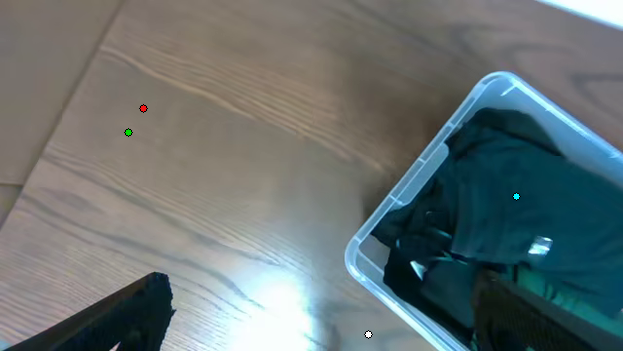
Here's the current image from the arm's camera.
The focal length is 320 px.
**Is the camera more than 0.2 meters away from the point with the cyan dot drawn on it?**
Yes

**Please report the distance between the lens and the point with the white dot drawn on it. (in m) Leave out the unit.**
0.442

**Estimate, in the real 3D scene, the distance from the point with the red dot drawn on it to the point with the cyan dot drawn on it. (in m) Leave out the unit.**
0.523

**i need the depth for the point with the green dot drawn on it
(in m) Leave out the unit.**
0.494

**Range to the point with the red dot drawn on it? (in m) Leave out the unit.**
0.497

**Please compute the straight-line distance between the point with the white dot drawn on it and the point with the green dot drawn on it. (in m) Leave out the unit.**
0.473

